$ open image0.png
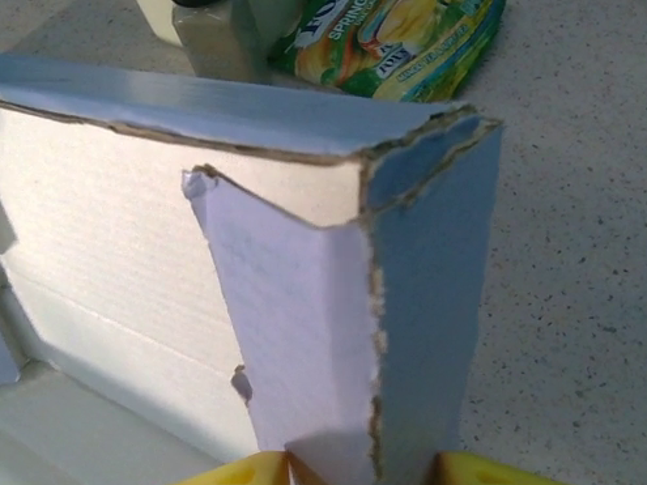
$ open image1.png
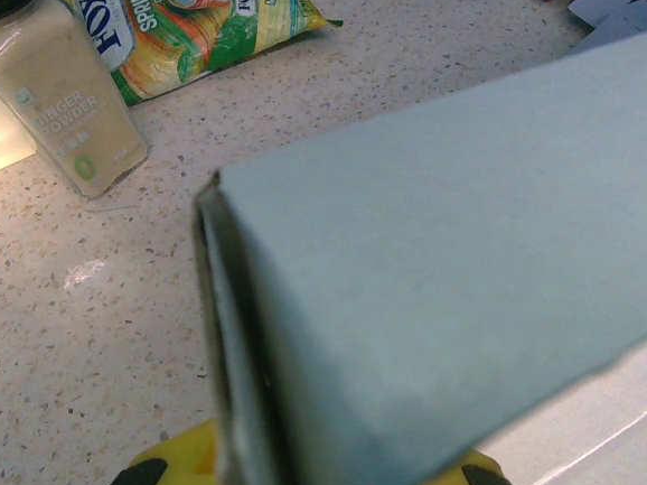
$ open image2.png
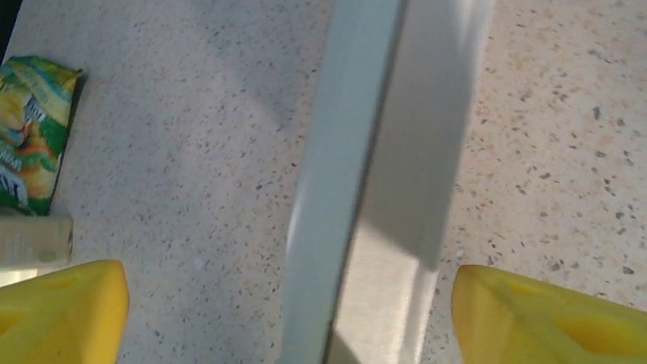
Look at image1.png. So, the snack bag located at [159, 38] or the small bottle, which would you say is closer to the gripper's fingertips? small bottle
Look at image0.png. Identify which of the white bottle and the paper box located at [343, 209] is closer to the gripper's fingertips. paper box
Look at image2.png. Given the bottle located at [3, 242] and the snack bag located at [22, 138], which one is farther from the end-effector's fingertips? snack bag
